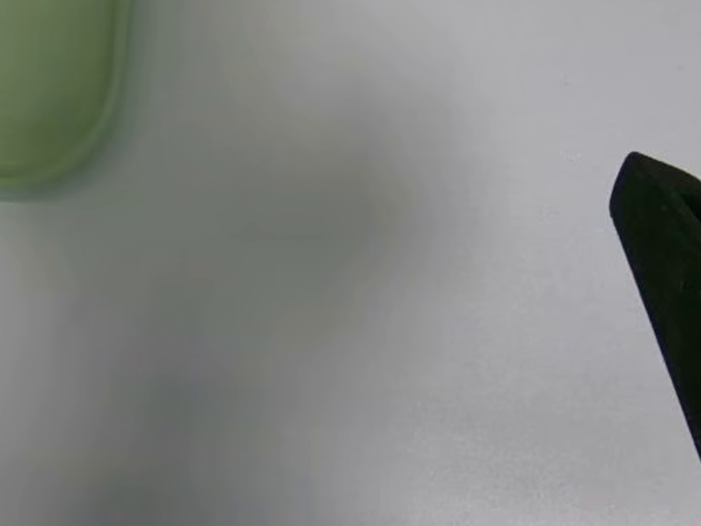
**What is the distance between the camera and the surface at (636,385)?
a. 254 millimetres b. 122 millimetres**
a

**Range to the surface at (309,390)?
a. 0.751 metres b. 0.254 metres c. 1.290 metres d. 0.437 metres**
b

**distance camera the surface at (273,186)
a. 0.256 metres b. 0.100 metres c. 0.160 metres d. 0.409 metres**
a

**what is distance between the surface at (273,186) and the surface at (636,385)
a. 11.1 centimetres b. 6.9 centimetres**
a

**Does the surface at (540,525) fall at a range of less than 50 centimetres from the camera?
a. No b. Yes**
b

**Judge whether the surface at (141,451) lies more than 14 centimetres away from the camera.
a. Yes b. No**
a

